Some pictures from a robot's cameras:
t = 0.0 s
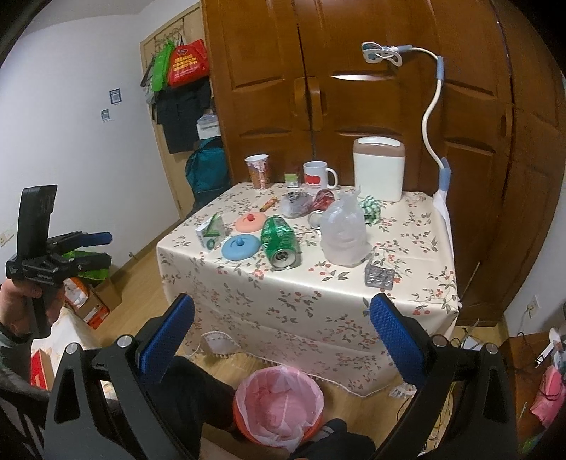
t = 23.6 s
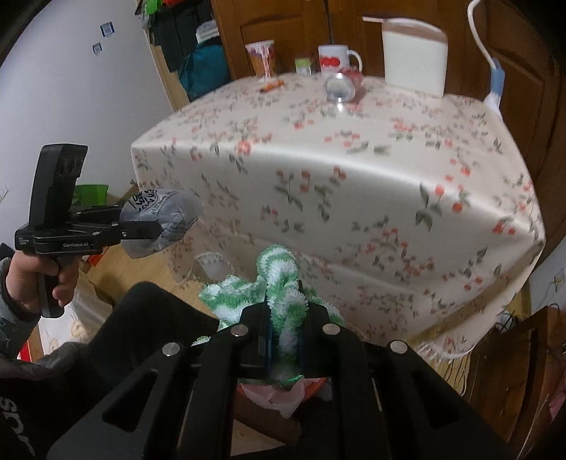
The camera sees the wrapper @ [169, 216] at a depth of 20cm.
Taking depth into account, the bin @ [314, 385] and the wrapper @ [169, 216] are 51cm apart.
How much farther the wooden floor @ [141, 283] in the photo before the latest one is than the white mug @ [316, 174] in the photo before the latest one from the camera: 87cm.
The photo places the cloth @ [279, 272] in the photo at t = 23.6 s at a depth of 10cm.
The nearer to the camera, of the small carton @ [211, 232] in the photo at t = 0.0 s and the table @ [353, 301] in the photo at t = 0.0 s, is the table.
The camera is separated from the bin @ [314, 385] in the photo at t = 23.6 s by 45cm.
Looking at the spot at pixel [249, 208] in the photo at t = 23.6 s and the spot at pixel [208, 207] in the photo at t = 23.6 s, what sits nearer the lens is the spot at pixel [249, 208] in the photo at t = 23.6 s.
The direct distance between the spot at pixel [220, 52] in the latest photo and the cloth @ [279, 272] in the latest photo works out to 91cm.
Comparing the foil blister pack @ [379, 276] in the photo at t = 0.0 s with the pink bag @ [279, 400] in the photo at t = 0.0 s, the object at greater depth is the pink bag.
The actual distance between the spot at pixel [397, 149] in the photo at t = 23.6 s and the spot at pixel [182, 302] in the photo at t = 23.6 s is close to 54cm.
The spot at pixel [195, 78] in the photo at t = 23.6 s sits 68cm from the camera.
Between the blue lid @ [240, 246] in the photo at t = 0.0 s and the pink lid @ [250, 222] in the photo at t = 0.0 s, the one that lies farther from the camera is the pink lid.
